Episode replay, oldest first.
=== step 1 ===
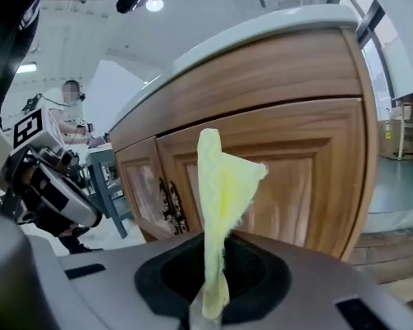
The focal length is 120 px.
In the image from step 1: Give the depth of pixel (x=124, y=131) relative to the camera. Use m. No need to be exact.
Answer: The camera is 0.29m from pixel (x=124, y=131).
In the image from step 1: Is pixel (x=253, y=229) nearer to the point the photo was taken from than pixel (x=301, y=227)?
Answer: nope
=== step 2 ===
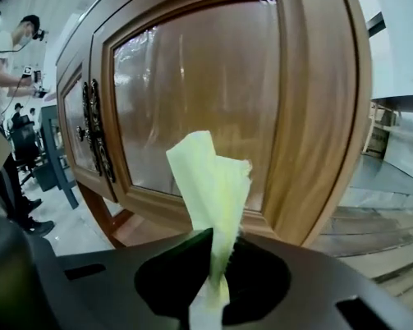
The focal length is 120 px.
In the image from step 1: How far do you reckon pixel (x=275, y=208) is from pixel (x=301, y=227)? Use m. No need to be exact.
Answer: I get 0.04m.
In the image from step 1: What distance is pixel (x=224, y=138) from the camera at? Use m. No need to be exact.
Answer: About 0.14m.
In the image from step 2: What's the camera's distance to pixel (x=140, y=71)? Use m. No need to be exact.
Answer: 0.10m or so.
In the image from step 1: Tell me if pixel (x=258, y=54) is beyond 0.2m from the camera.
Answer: nope
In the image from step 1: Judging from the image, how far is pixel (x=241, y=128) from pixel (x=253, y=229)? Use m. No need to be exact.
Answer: Around 0.14m.
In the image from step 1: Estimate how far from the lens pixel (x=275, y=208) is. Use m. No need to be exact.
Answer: About 0.13m from the camera.
